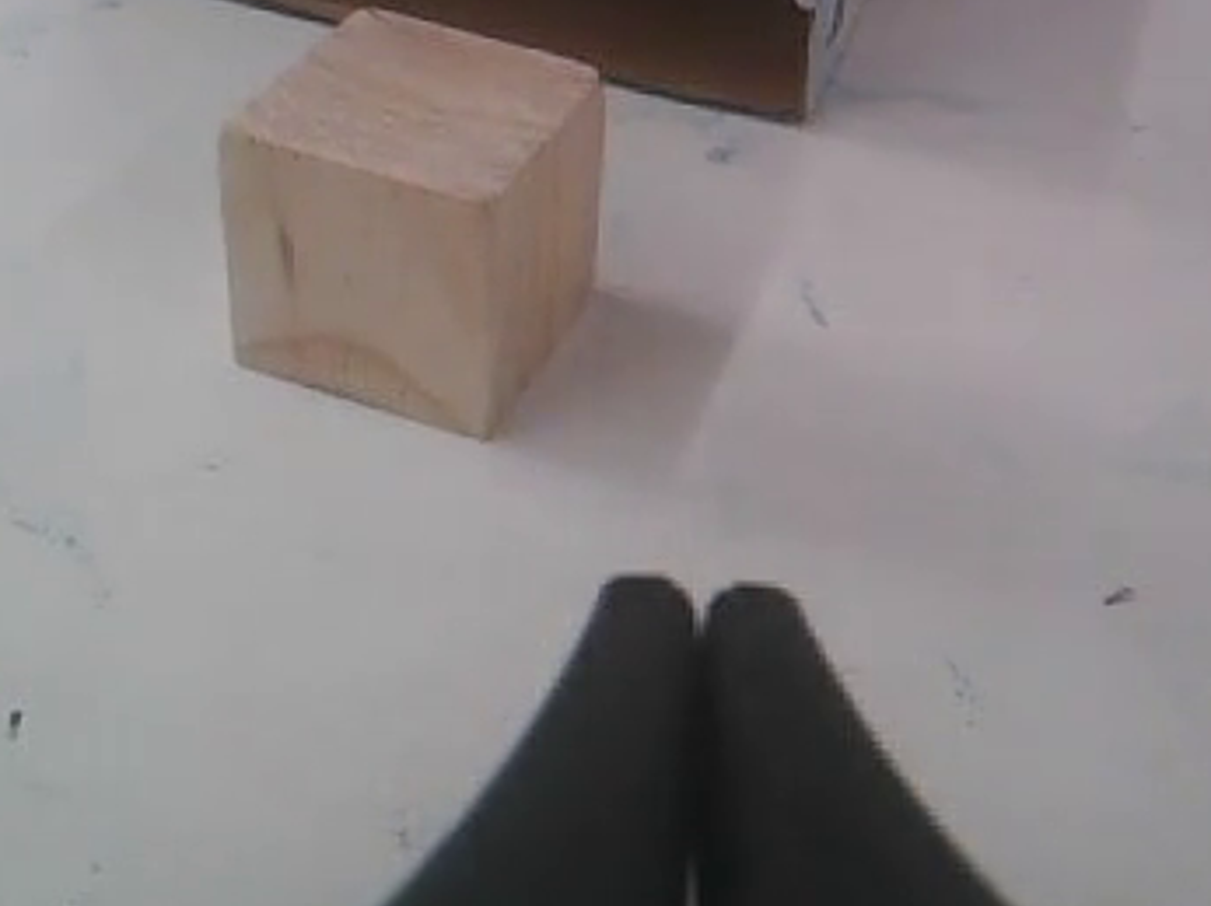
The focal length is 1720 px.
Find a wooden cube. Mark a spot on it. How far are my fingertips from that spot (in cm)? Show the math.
Where the fingertips would meet: at (691, 714), depth ≈ 12.0 cm
Wooden cube: at (411, 180), depth ≈ 32.9 cm
Forward = object depth - fingertip depth = 32.9 - 12.0 = 20.9 cm
Right of the fingertips ≈ -5.4 cm
Down from the fingertips ≈ -4.7 cm
Straight-line distance = √(forward² + right² + down²) = √(20.9² + (-5.4)² + (-4.7)²) = 22.1 cm
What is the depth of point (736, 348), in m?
0.39
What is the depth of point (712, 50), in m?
0.49
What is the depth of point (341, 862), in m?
0.28
